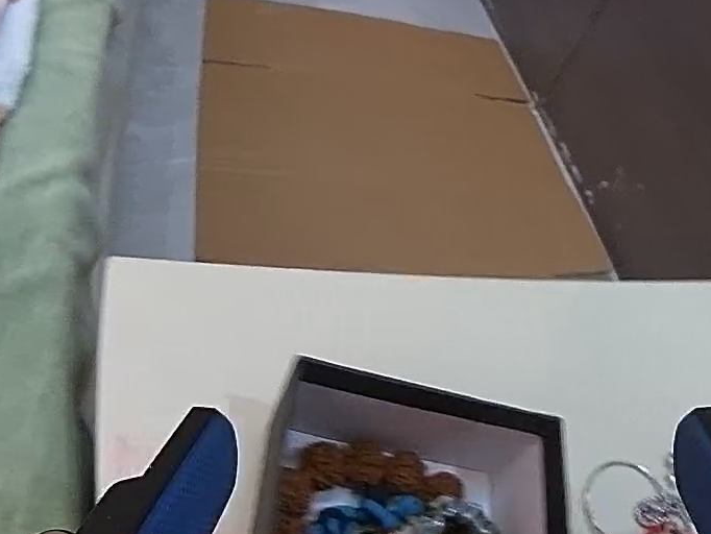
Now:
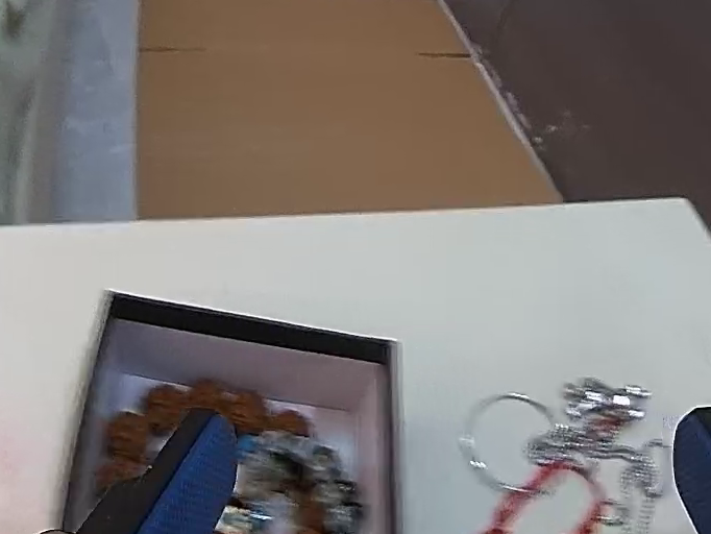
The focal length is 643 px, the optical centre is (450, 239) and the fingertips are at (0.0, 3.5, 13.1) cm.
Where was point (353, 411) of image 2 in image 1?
[498, 475]
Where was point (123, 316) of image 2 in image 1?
[307, 379]
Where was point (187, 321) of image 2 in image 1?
[364, 387]
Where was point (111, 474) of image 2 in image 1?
[274, 529]
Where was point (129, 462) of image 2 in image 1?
[292, 519]
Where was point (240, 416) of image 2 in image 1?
[398, 476]
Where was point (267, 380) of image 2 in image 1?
[425, 442]
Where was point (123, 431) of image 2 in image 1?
[287, 488]
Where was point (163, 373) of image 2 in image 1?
[329, 432]
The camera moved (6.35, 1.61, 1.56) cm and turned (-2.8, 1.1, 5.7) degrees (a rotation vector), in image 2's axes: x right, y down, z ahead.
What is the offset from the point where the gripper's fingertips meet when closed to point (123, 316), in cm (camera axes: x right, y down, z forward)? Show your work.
Same point in image 1: (307, 379)
Lens distortion: too large to triangulate
Estimated depth ≈ 20.1 cm
Right of the camera ≈ -11.3 cm
Down from the camera ≈ 2.7 cm
From the fingertips = (right, down, depth) - fingertips = (-11.3, 2.7, 20.1) - (0.0, 3.5, 13.1) = (-11.3, -0.8, 7.0) cm
If I closed now, would that point be between the fingertips? no
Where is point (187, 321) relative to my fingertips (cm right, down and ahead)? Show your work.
Same point in image 1: (364, 387)
Lens distortion: too large to triangulate
Estimated depth ≈ 20.8 cm
Right of the camera ≈ -9.1 cm
Down from the camera ≈ 2.9 cm
From the fingertips = (right, down, depth) - fingertips = (-9.1, 2.9, 20.8) - (0.0, 3.5, 13.1) = (-9.1, -0.6, 7.7) cm
If I closed now, would that point be between the fingertips? no
